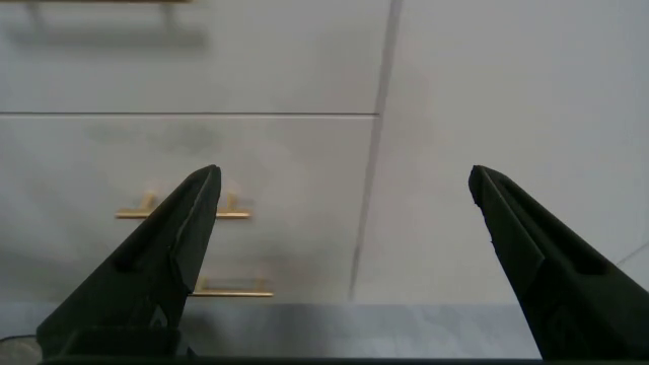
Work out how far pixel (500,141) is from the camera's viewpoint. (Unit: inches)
~13.8 inches.
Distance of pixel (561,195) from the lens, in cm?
~43.0 centimetres.
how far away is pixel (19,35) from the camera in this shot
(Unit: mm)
~243 millimetres.
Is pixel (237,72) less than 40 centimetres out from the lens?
Yep.
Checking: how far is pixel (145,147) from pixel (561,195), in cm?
~50.3 centimetres.
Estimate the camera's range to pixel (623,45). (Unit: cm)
~26.2 centimetres.
